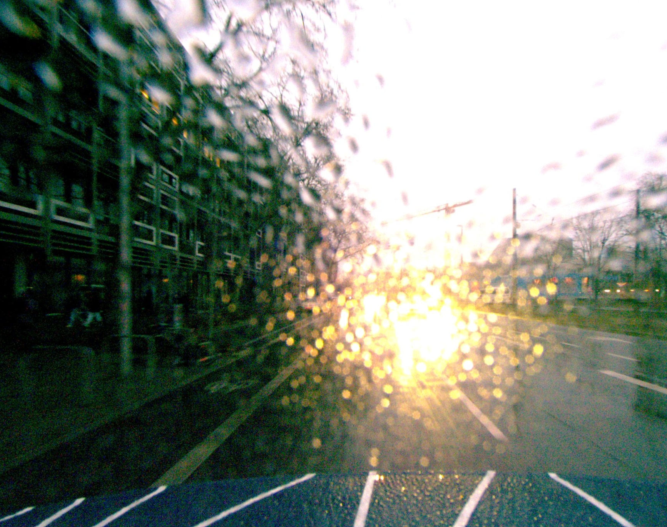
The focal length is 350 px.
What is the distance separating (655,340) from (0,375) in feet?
56.1

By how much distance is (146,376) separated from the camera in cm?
791

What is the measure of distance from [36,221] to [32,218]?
18 centimetres

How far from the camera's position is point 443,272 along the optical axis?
4307 cm

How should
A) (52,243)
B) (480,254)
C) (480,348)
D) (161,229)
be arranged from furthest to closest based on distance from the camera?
(480,254)
(161,229)
(52,243)
(480,348)

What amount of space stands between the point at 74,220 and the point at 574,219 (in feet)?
218

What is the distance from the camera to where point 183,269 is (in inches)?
1105

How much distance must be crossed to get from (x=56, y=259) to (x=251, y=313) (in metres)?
9.58

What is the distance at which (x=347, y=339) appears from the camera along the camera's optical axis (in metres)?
13.6

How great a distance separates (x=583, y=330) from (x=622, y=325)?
334 centimetres

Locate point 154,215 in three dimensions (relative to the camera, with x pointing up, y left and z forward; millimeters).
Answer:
(3010, 11612, 25205)

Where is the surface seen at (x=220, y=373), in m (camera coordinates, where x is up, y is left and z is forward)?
(-2.59, 2.58, 8.32)

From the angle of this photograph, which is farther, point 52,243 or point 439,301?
point 439,301

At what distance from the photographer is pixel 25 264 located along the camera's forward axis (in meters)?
15.9

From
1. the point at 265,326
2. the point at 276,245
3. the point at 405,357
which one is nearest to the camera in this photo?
the point at 405,357

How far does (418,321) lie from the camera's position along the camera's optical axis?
73.6 ft

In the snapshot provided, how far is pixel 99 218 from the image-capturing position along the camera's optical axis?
2212 centimetres

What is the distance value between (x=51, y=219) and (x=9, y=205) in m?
1.31

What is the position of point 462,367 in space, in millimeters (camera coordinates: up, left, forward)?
(-2391, -2993, 7579)

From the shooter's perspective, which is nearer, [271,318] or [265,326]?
[265,326]

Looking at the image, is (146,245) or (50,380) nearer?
(50,380)

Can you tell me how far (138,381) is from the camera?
292 inches

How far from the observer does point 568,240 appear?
55.8 meters
